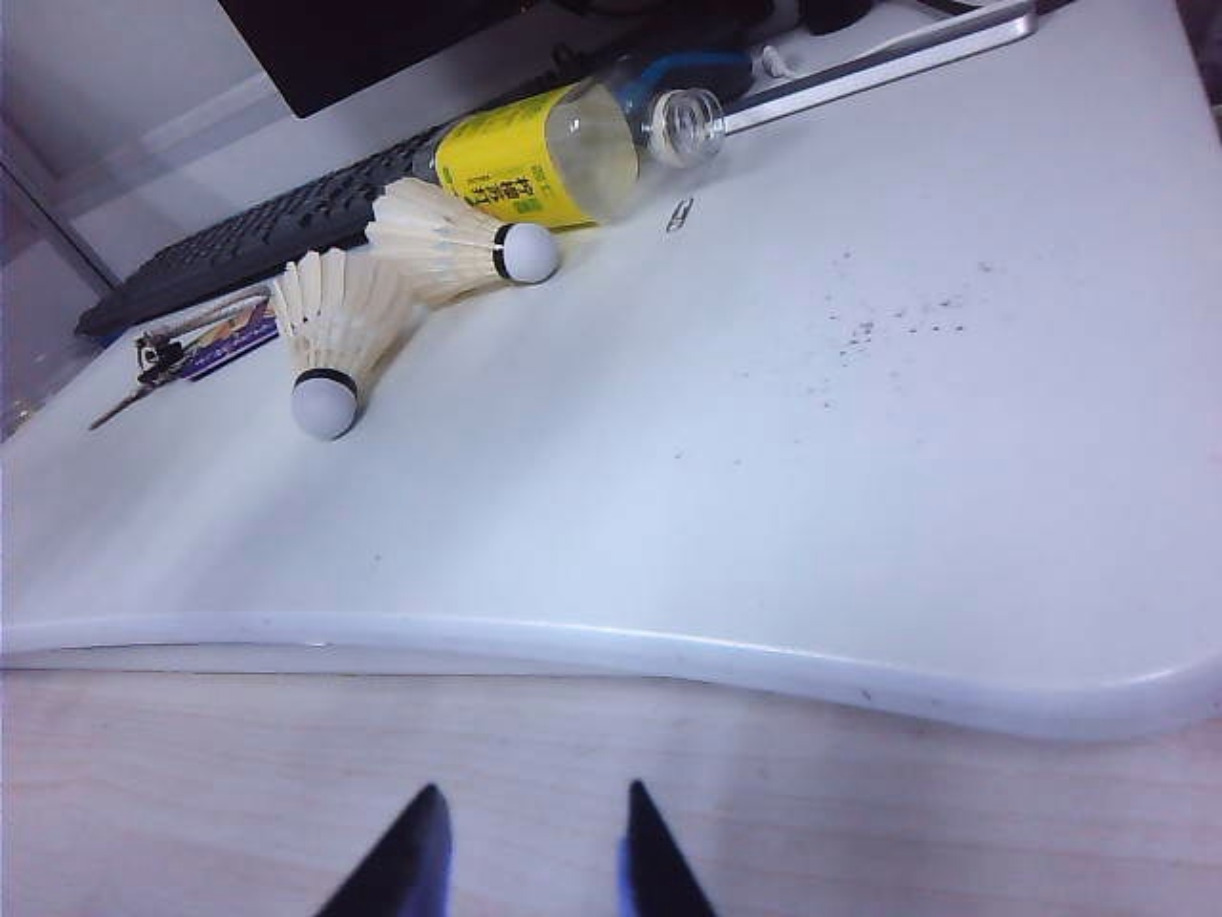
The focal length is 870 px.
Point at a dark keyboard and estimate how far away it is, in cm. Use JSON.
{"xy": [249, 247], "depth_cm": 62.9}
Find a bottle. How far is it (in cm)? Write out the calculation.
Position in the image: (554, 157)
Edge pixels: (552, 92), (591, 219)
Size in the image = √((591 − 552)² + (219 − 92)²) = 133 px
Actual size ≈ 5.9 cm
Distance from the camera = focal length × actual size / size in the image = 870 × 5.9 / 133 = 38.6 cm
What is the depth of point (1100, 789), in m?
0.199
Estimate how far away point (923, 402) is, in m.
0.231
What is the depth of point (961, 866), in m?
0.200
